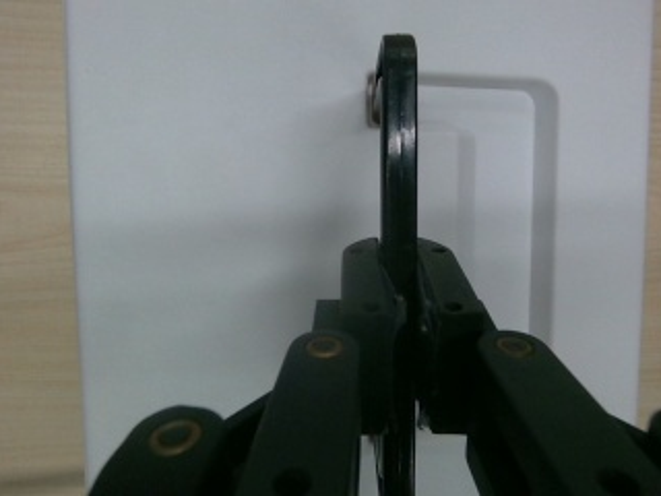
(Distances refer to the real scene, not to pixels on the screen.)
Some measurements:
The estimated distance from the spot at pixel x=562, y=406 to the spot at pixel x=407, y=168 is 5.3 cm.
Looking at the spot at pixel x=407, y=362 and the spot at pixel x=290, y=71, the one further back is the spot at pixel x=290, y=71.
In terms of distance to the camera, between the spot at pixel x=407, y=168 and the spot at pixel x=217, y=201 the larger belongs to the spot at pixel x=217, y=201.
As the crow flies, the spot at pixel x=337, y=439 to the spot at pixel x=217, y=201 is 13.2 cm.
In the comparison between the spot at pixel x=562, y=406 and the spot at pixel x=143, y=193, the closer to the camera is the spot at pixel x=562, y=406.
